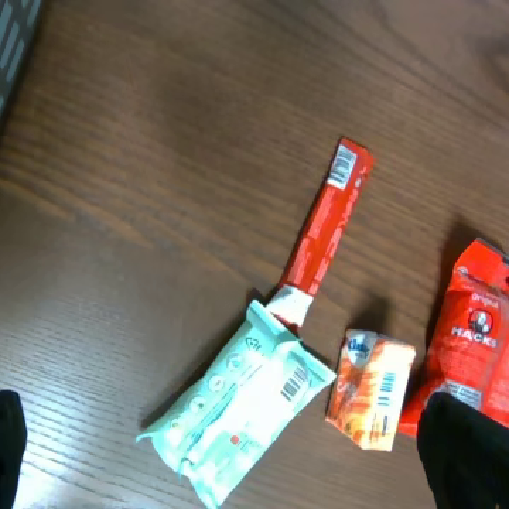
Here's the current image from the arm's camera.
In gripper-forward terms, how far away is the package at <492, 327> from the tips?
Estimated 205 mm.
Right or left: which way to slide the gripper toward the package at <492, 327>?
Hmm, right.
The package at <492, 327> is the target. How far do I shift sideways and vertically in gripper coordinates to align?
Shift 200 mm right and 121 mm down.
